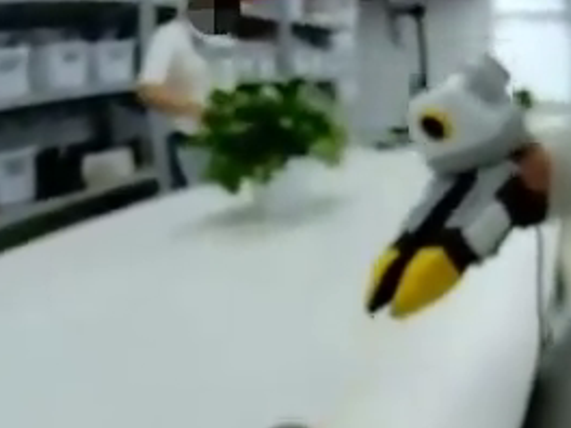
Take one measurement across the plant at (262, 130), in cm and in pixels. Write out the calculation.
True size ≈ 28.8 cm
Endpoints: (204, 147), (331, 112)
Size in the image = √((331 - 204)² + (147 - 112)²) = 132 px
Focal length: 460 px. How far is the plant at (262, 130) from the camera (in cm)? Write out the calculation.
Distance from the camera = focal length × true size / size in the image = 460 × 28.8 / 132 = 100.4 cm
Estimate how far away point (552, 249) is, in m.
0.691
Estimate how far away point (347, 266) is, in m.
0.706
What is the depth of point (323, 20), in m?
3.998
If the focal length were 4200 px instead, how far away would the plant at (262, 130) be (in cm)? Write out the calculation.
Distance from the camera = focal length × true size / size in the image = 4200 × 28.8 / 132 = 916.4 cm
